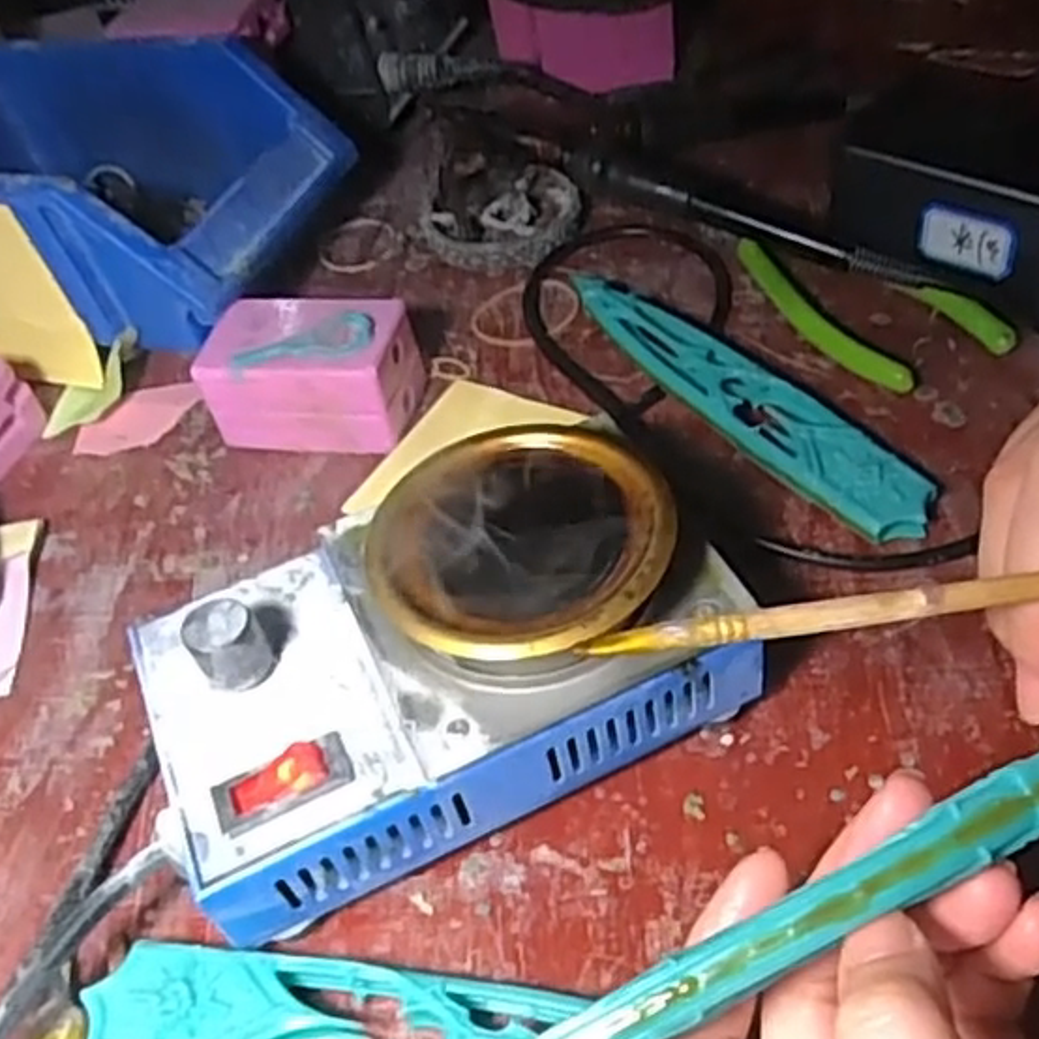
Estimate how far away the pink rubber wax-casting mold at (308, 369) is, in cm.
39.4
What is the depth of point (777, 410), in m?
0.376
